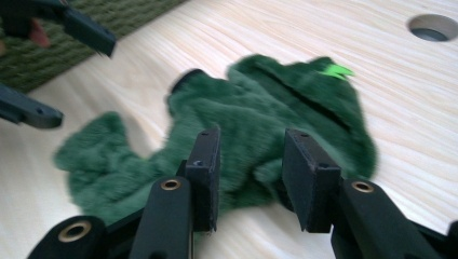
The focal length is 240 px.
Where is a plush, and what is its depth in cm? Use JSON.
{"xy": [272, 97], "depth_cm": 19.3}
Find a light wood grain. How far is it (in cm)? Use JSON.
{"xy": [212, 31], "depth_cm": 30.1}
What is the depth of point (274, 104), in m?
0.184
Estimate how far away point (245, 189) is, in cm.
16.3
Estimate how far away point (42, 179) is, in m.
0.220
